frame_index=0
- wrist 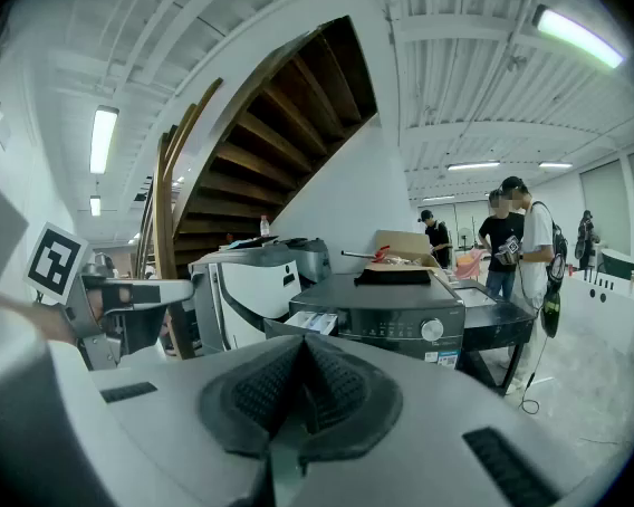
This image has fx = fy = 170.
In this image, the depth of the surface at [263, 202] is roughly 1.88 m.
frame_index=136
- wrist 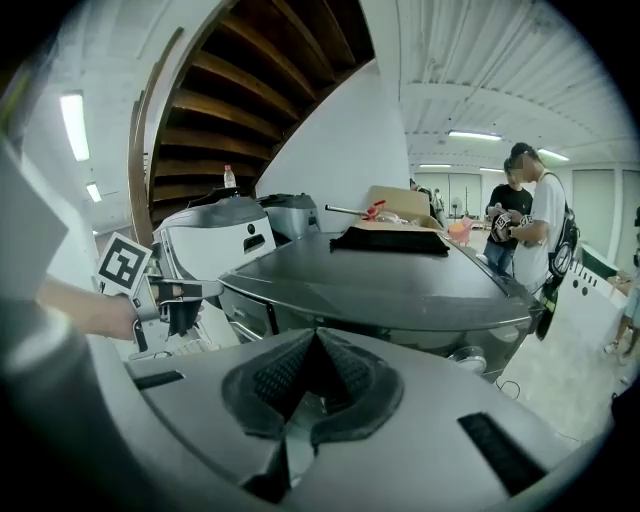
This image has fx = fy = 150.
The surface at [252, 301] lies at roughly 0.25 m from the camera.
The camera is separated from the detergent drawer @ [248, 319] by 0.28 m.
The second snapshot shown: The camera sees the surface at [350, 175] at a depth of 1.40 m.
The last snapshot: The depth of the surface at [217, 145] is 0.98 m.
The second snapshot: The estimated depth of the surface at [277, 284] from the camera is 0.28 m.
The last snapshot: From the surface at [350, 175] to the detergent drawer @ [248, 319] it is 1.52 m.
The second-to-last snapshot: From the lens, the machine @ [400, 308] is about 0.45 m away.
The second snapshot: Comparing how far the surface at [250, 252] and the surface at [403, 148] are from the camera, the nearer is the surface at [250, 252].
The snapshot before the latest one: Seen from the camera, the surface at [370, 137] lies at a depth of 1.72 m.
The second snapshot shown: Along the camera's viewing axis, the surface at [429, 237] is 0.43 m out.
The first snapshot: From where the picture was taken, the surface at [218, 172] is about 1.24 m away.
